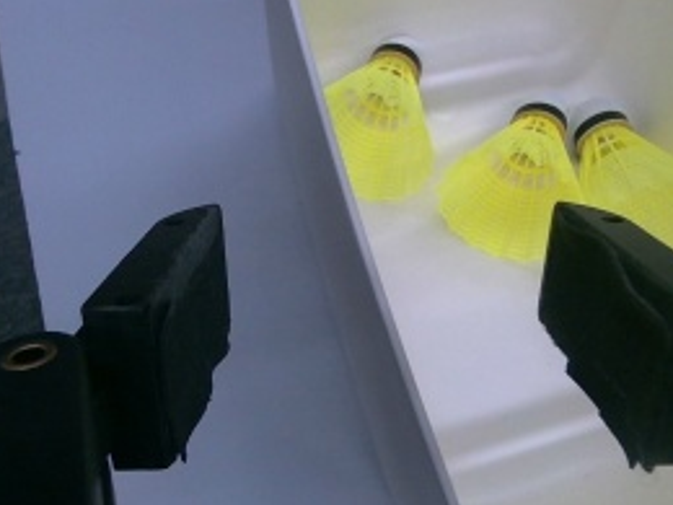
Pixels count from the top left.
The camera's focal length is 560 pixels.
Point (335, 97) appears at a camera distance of 24 centimetres.
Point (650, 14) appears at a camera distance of 25 centimetres.
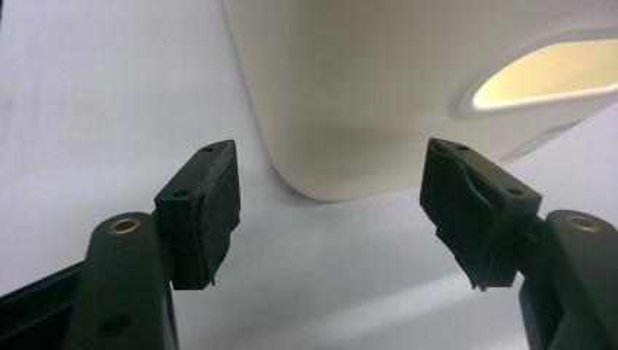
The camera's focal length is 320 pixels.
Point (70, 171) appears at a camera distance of 15 centimetres.
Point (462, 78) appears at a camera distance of 8 centimetres.
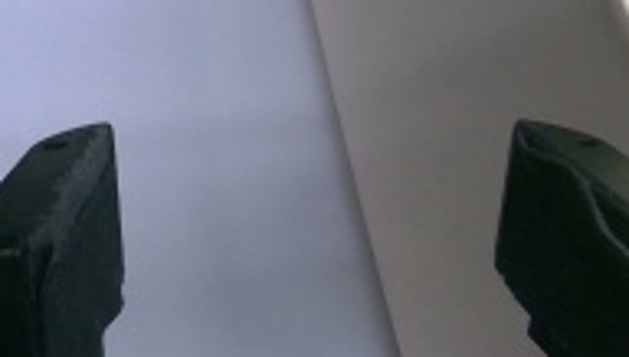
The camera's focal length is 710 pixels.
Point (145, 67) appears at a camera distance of 26 centimetres.
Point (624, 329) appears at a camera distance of 8 centimetres.
